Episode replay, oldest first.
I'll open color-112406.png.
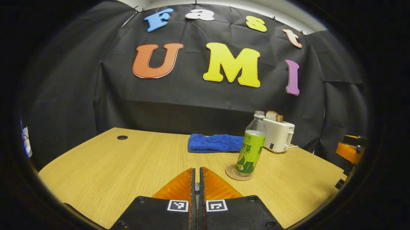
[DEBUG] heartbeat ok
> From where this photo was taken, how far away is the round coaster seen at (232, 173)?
Around 0.290 metres
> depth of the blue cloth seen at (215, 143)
Around 0.469 metres
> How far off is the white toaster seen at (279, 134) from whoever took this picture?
Around 0.438 metres
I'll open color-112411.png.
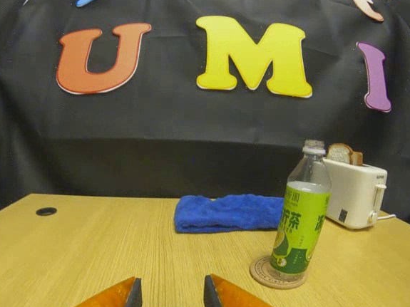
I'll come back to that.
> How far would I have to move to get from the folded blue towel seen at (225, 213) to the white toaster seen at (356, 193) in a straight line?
Around 0.301 metres
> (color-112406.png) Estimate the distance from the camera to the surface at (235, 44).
Around 0.606 metres
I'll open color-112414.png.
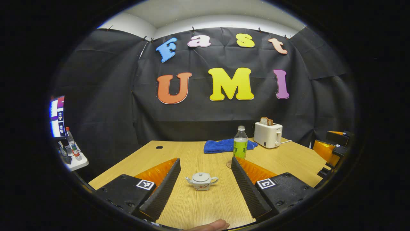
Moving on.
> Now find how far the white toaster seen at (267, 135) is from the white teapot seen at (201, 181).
Around 0.478 metres
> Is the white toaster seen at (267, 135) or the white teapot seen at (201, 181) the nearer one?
The white teapot
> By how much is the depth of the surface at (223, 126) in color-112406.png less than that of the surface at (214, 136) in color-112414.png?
0.125 metres
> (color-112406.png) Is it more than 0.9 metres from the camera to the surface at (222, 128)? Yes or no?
No
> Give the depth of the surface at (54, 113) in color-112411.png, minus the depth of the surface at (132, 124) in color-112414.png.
-0.190 metres
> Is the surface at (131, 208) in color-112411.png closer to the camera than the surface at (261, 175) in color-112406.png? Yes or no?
No
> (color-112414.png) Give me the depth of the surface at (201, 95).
Around 0.759 metres
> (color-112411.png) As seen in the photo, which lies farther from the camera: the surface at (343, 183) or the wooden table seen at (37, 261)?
The surface at (343, 183)
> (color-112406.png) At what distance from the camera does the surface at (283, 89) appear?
Around 0.627 metres
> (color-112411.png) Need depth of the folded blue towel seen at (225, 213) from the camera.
Around 0.451 metres
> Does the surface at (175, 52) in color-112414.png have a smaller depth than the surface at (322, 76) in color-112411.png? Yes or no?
No
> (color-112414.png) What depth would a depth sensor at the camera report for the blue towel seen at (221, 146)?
Around 0.595 metres
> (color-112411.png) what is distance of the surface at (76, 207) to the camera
Around 0.492 metres
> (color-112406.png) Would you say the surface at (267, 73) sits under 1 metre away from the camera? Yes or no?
Yes
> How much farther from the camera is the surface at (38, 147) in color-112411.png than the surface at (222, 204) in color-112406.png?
0.512 metres
